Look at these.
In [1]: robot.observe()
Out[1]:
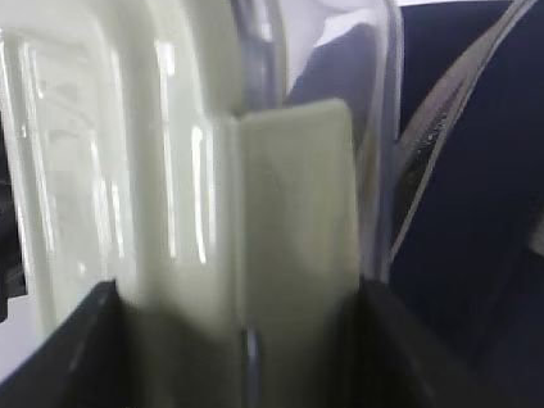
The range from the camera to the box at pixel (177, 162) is 0.09 m.
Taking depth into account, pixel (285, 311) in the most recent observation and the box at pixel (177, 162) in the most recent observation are 0.03 m apart.
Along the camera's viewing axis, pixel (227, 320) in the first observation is 0.09 m out.
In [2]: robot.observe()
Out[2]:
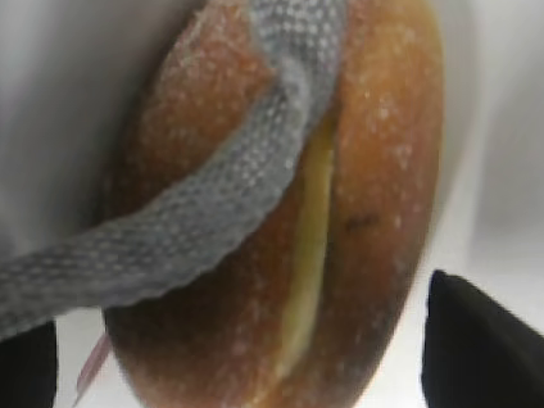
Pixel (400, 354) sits 0.16 m from the camera.
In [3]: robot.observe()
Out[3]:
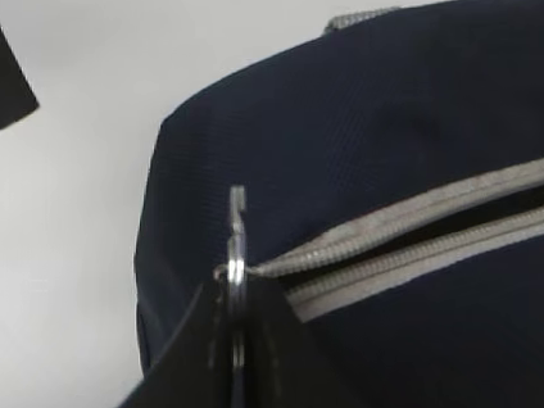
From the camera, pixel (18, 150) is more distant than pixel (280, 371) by 0.32 m.
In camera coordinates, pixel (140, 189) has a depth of 0.40 m.
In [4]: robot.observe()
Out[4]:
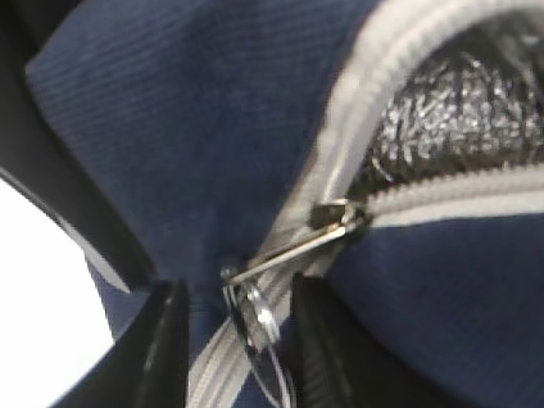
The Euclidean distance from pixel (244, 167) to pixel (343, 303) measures 0.03 m.
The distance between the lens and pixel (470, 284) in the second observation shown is 0.11 m.
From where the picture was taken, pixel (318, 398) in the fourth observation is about 0.09 m away.
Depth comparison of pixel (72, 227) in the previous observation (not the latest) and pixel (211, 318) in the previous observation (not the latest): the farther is pixel (72, 227) in the previous observation (not the latest).
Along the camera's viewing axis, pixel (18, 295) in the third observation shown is 0.36 m out.
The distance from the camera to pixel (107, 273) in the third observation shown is 0.37 m.
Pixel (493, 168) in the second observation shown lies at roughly 0.15 m from the camera.
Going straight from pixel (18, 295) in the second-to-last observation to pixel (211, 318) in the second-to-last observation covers 0.30 m.
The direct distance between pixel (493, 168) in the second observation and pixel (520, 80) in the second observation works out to 0.02 m.
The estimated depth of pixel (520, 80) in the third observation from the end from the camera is 0.14 m.
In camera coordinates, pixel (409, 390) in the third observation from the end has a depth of 0.17 m.
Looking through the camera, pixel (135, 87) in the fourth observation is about 0.10 m away.
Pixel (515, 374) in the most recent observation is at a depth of 0.08 m.
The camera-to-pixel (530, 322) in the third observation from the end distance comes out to 0.15 m.
